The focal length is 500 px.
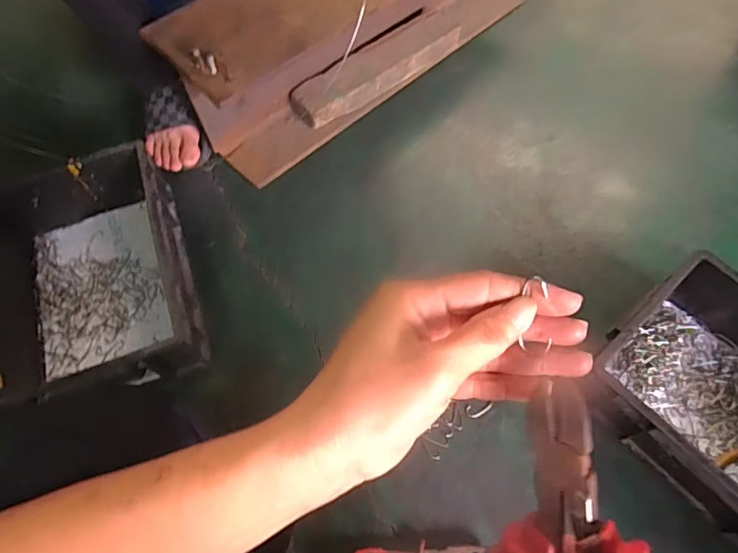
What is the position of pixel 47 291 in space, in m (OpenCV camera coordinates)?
(-0.482, 0.021, 0.764)

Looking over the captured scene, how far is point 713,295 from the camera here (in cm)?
73.0

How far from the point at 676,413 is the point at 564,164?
0.439 metres

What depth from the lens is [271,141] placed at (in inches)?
35.14

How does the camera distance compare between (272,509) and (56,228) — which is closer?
(272,509)

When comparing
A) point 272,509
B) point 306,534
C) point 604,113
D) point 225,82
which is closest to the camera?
point 272,509

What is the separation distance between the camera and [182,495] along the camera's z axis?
20.0 cm

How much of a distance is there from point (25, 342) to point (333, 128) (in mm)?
584

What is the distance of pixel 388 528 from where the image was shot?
615 mm

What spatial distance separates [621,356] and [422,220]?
35.0cm

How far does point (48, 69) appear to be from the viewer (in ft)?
3.475

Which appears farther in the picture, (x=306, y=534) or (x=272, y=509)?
(x=306, y=534)

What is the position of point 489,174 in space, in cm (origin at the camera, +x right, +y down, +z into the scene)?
(20.4, -17.4, 84.5)

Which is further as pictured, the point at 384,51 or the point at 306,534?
the point at 384,51

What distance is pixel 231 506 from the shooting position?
199 millimetres

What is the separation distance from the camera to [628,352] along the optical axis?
693 millimetres

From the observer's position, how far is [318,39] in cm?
73.4

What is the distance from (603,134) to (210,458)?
91.5 centimetres

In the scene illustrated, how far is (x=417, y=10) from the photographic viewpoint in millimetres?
892

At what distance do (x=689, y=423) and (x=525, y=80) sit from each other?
27.07 inches

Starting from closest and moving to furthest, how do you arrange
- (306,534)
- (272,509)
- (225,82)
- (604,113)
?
(272,509), (306,534), (225,82), (604,113)

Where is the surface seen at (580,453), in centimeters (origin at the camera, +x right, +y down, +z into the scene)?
(8.7, 7.2, 20.5)

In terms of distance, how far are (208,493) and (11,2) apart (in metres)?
1.286
